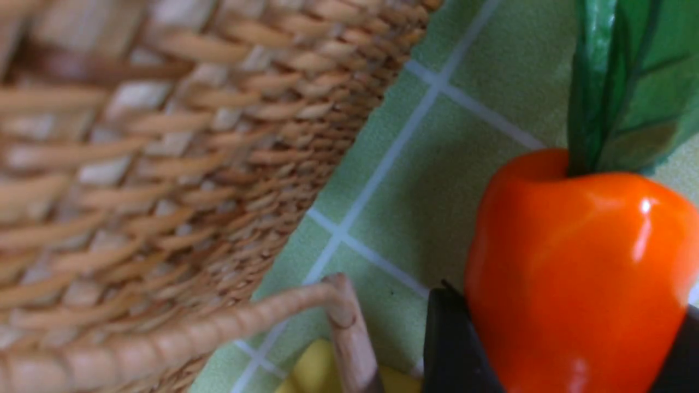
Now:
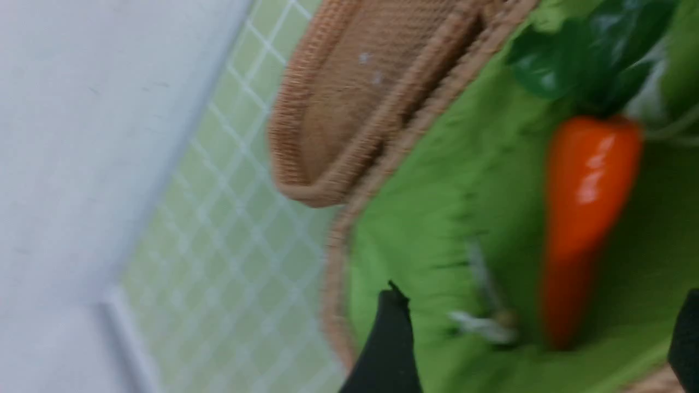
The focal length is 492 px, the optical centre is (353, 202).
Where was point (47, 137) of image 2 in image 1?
out of view
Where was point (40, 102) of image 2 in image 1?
out of view
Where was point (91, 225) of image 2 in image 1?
out of view
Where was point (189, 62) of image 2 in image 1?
out of view
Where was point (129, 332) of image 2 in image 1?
out of view
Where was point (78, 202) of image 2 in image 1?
out of view
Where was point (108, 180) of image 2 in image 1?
out of view
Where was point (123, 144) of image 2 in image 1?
out of view
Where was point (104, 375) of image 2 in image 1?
out of view
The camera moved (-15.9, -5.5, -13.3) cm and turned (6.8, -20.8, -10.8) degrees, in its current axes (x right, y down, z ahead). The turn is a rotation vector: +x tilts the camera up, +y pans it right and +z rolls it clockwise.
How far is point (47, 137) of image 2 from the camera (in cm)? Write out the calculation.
Match in image 1: out of view, so can't triangulate
Depth by eye ≈ 46.7 cm
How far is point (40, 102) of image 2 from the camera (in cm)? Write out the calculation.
Match in image 1: out of view, so can't triangulate
Depth by eye ≈ 44.1 cm
